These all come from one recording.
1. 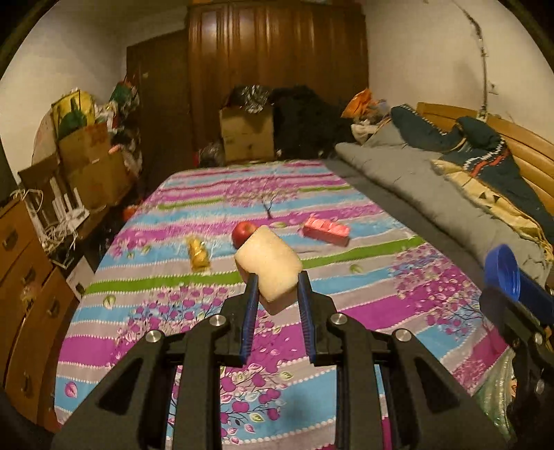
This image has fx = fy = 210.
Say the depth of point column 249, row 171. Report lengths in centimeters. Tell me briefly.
The depth at point column 249, row 171 is 116.8cm.
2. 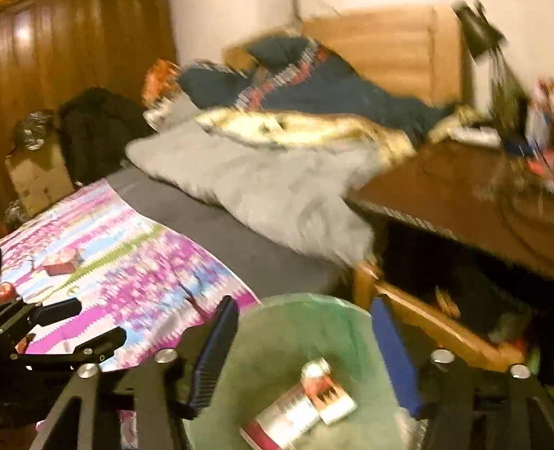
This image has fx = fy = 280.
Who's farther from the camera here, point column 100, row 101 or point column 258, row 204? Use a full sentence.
Between point column 258, row 204 and point column 100, row 101, the one that lies farther from the camera is point column 100, row 101.
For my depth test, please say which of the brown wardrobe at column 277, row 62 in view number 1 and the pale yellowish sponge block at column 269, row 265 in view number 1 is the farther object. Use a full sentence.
Of the brown wardrobe at column 277, row 62 in view number 1 and the pale yellowish sponge block at column 269, row 265 in view number 1, the more remote from the camera is the brown wardrobe.
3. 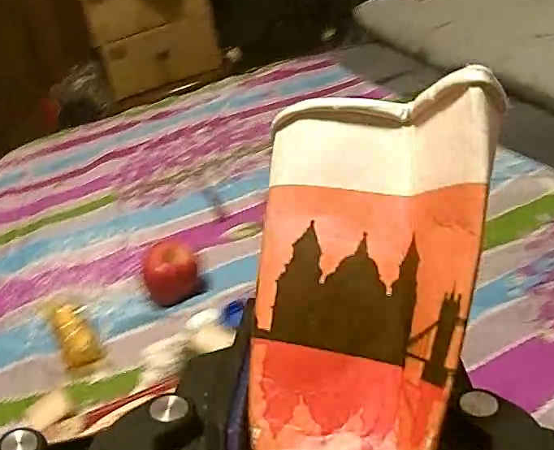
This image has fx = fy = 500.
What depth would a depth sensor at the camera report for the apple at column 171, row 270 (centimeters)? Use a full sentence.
The range from the camera to the apple at column 171, row 270 is 56.3cm.
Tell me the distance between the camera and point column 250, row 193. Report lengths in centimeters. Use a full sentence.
Looking through the camera, point column 250, row 193 is about 76.4cm away.
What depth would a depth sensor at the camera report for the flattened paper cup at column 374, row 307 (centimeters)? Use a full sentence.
The depth at the flattened paper cup at column 374, row 307 is 7.8cm.
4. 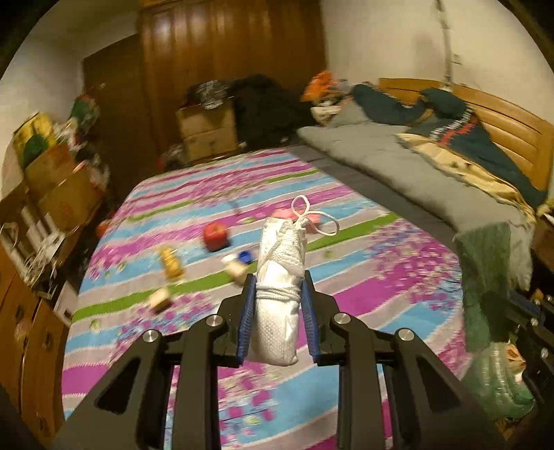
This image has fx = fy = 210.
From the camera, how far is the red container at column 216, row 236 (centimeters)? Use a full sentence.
The z-distance from the camera to the red container at column 216, row 236 is 52.4cm.
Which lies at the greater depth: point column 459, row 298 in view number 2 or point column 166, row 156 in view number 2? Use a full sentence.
For point column 459, row 298 in view number 2 versus point column 166, row 156 in view number 2, the deeper object is point column 166, row 156 in view number 2.
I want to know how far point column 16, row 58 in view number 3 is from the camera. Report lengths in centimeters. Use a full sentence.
From the lens, point column 16, row 58 in view number 3 is about 211.9cm away.
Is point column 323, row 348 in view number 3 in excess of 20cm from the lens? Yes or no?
no
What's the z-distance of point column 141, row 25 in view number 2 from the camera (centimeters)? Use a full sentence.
From where the picture was taken, point column 141, row 25 in view number 2 is about 179.8cm away.
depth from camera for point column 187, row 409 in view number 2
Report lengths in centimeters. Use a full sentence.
Seen from the camera, point column 187, row 409 in view number 2 lies at a depth of 6.8cm.
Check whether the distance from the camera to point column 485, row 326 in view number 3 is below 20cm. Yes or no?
no
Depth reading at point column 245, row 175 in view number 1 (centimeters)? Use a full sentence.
The camera is separated from point column 245, row 175 in view number 1 by 110.4cm.
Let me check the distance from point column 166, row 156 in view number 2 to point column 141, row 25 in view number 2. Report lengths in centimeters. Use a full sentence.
From point column 166, row 156 in view number 2 to point column 141, row 25 in view number 2 it is 186.3cm.
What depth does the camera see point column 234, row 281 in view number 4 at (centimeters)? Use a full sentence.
In camera coordinates, point column 234, row 281 in view number 4 has a depth of 44.7cm.
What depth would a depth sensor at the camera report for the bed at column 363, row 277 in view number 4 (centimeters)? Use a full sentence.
The bed at column 363, row 277 in view number 4 appears at a camera distance of 42.7cm.
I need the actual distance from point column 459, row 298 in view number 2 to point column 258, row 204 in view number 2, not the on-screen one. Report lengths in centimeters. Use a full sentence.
Taking depth into account, point column 459, row 298 in view number 2 and point column 258, row 204 in view number 2 are 43.8cm apart.
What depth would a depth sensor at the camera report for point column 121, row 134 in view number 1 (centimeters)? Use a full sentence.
Measured from the camera, point column 121, row 134 in view number 1 is 143.7cm away.
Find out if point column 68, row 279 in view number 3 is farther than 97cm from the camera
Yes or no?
no
